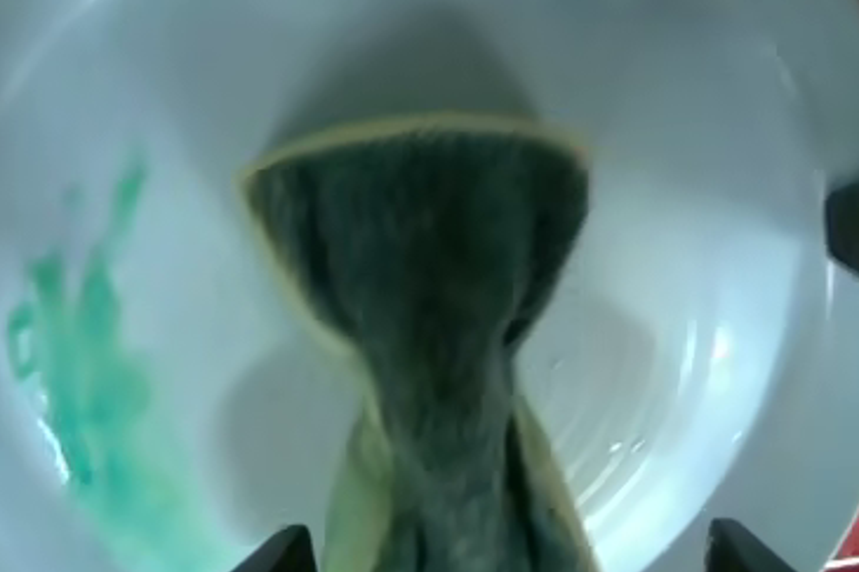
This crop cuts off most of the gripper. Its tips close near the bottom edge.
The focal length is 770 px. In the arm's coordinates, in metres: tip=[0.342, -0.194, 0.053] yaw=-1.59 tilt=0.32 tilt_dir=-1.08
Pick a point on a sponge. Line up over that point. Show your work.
Sponge: at (431, 340)
Spot straight below the gripper: (462, 458)
Gap right in the picture ≈ -0.003 m
Gap up in the picture ≈ 0.019 m
Picture right, in the arm's axes = (cos(yaw), sin(yaw)) = (cos(-1.59), sin(-1.59)) = (-0.019, -1.000)
Picture up, in the arm's axes = (-sin(yaw), cos(yaw)) = (1.000, -0.019)
Move = gap right × picture right + gap up × picture up = -0.003 × (-0.019, -1.000) + 0.019 × (1.000, -0.019) = (0.019, 0.003) m
Target = tip + move = (0.342, -0.194) + (0.019, 0.003) = (0.361, -0.191) m
Length of the move = √(0.019² + 0.003²) = 0.019 m
Lined up to begin with (within 0.02 m)? 0.019 < 0.02, so yes
